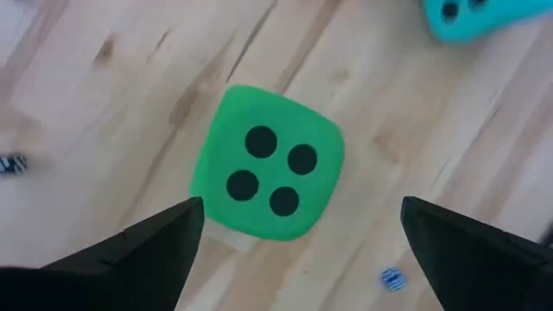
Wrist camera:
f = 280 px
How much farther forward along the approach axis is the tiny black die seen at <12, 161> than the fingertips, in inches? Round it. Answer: 3 inches
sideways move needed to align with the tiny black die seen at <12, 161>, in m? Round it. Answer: 0.19 metres to the left
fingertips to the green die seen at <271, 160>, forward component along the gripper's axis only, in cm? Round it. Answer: 4 centimetres
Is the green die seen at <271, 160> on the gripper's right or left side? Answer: left
